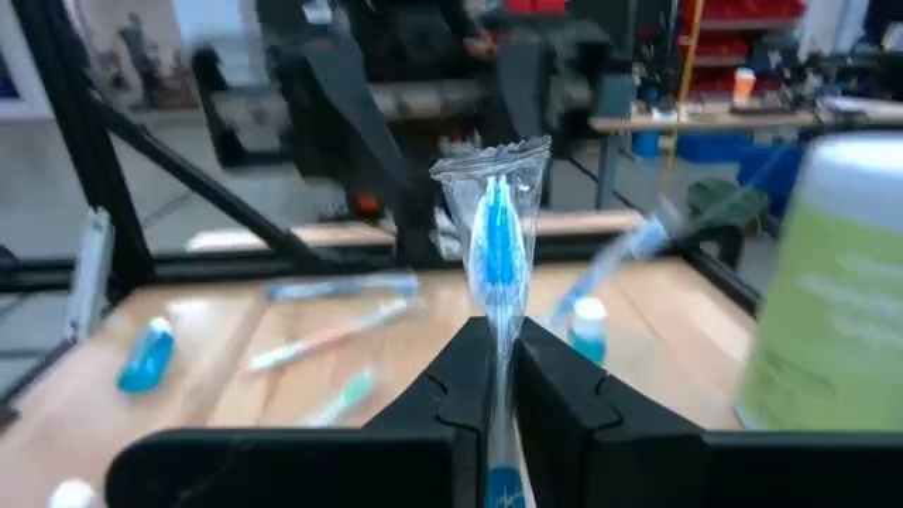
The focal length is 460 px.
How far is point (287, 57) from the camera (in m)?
0.166
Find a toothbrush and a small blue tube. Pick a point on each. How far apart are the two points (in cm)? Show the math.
Toothbrush: pixel (359, 387), depth ≈ 38.6 cm
Small blue tube: pixel (143, 373), depth ≈ 40.5 cm
Offset in the image plane ≈ 19.9 cm
Depth offset = 40.5 − 38.6 = 1.9 cm
Total distance = √(offset in the image plane² + depth offset²) = √(19.9² + 1.9²) = 20.0 cm
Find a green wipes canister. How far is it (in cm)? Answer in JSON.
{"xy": [823, 376], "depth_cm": 28.6}
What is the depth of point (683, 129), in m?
2.005
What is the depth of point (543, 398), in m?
0.075
